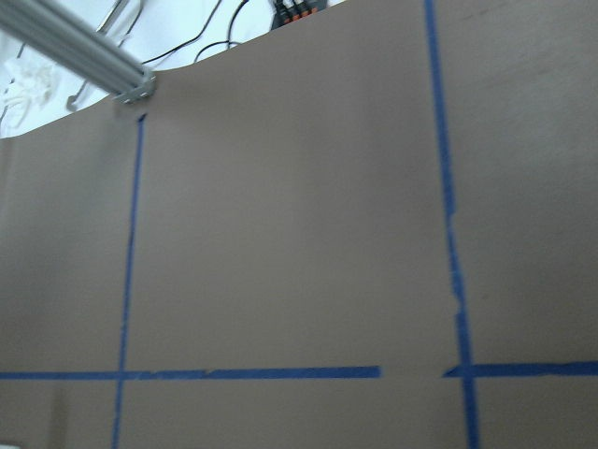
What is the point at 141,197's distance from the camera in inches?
22.67

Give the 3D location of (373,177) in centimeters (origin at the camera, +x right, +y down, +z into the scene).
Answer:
(7.2, -4.5, 42.7)

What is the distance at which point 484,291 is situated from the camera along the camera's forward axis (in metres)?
0.356

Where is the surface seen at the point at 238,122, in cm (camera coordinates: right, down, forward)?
(-7.5, -12.3, 52.8)

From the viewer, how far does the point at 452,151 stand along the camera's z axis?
15.60 inches

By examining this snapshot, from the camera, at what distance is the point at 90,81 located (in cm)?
58.2

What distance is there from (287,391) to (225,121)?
1.062 ft

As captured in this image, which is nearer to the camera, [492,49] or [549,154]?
[549,154]

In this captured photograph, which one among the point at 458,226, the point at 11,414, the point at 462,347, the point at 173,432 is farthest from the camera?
the point at 11,414

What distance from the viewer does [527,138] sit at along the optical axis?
0.368 m

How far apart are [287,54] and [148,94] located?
0.729 feet

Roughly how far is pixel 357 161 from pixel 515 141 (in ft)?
0.472

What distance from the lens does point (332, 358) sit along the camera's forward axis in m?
0.402

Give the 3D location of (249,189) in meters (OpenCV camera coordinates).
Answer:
(-0.059, -0.039, 0.495)

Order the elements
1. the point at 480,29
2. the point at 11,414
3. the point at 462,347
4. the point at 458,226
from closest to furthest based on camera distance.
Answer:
the point at 462,347, the point at 458,226, the point at 480,29, the point at 11,414

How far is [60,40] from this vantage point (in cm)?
51.0

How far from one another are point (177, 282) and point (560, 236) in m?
0.395

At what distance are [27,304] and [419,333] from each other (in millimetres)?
570

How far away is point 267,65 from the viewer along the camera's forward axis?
52.8cm

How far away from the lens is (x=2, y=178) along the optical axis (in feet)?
2.473

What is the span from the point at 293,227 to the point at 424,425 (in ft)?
0.718

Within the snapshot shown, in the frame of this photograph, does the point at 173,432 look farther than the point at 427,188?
Yes

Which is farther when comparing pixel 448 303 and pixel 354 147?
pixel 354 147
